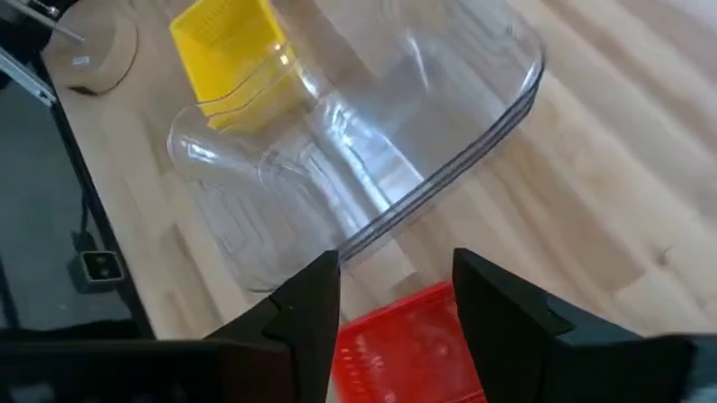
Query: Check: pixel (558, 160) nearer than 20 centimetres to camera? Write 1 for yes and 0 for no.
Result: 0
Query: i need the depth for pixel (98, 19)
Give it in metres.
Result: 0.537 metres
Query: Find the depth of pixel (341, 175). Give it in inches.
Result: 16.2 inches
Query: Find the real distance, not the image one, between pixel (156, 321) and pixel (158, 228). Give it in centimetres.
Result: 11.8 centimetres
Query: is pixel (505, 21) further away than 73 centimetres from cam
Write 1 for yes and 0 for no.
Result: 0
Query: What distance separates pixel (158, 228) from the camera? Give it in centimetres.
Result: 47.5 centimetres
